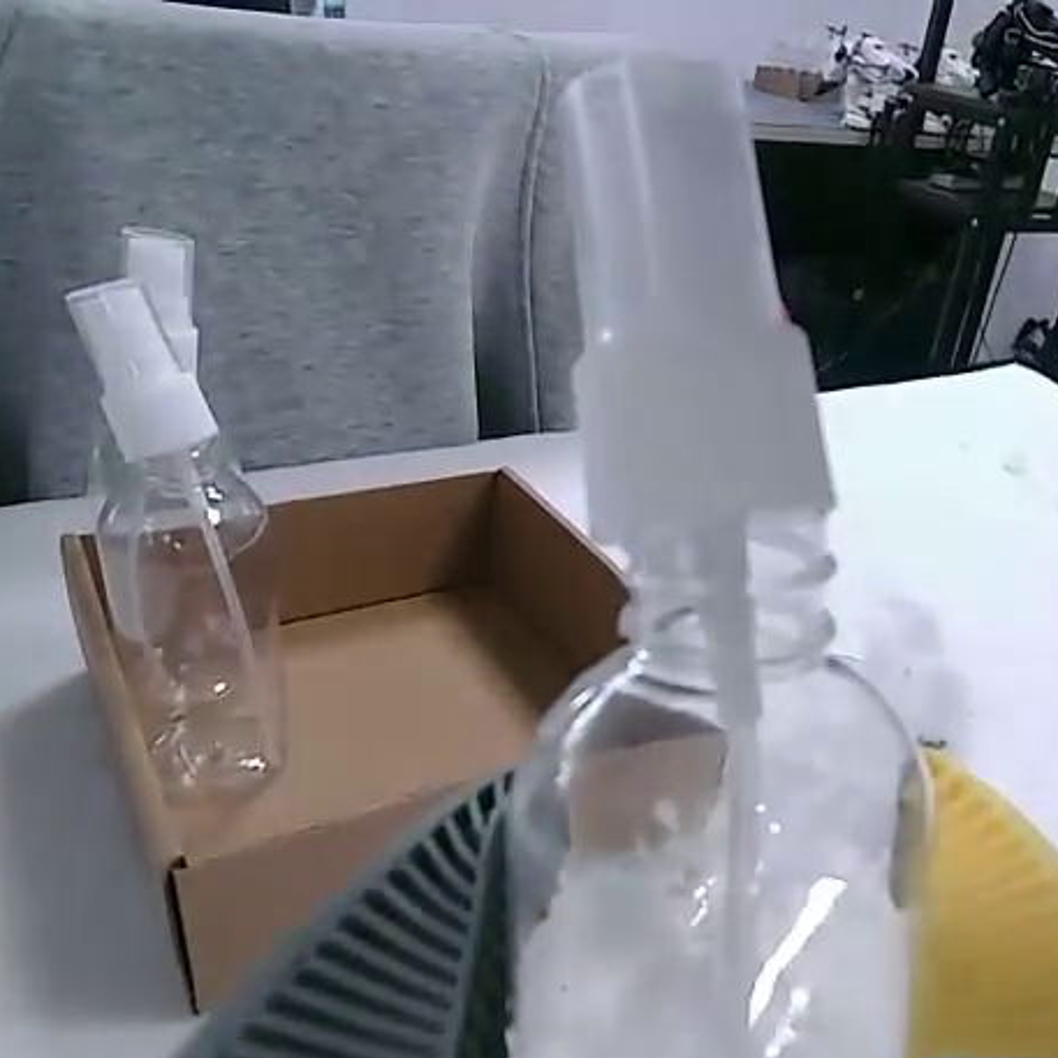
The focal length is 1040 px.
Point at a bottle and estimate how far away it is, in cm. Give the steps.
Location: (184, 526)
Opposite edges: (100, 546), (268, 524)
Size in the image = sqrt((268 - 100)^2 + (546 - 524)^2) = 169 px
True size: about 4.3 cm
Depth = focal length * true size / size in the image = 1040 * 4.3 / 169 = 26.5 cm
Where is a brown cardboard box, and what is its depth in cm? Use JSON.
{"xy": [445, 603], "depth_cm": 41.6}
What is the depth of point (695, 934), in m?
0.124
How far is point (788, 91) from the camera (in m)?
2.151
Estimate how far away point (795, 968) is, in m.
0.122
